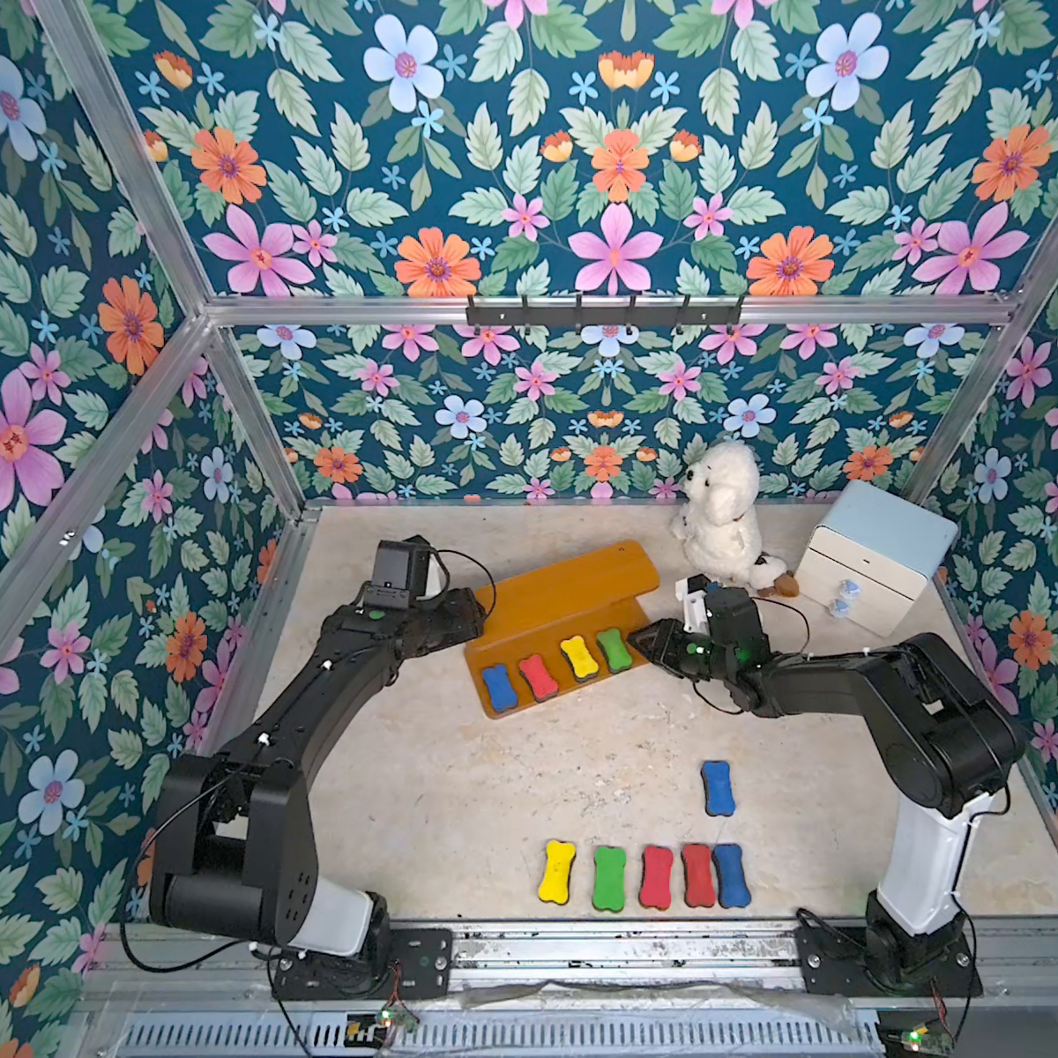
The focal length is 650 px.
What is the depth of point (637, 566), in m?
0.961
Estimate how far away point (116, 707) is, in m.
0.814
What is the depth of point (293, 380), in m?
1.065
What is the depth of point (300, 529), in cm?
122.3
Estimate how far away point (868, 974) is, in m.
0.733
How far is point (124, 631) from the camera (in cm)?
83.1
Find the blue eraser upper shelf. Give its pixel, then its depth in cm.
(733, 889), 78.8 cm
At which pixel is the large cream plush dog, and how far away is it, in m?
(719, 519), 0.990 m
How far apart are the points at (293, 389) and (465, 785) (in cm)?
69.8
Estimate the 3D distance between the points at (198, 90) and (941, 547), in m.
1.138
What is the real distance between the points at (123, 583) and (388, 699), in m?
0.378
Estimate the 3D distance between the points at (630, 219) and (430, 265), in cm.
28.6
